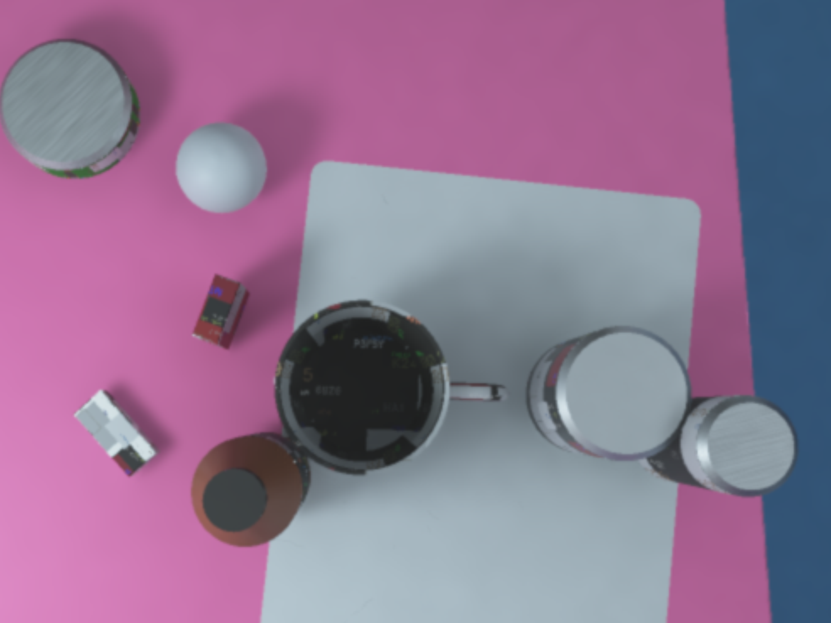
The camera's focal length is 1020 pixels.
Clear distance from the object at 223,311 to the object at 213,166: 4.3 cm
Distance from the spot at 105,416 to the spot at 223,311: 10.9 cm
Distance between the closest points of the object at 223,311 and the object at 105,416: 6.9 cm
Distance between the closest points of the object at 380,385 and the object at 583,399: 1.8 cm
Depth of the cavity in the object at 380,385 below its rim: 8.2 cm
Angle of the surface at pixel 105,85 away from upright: 90°
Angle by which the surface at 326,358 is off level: 0°
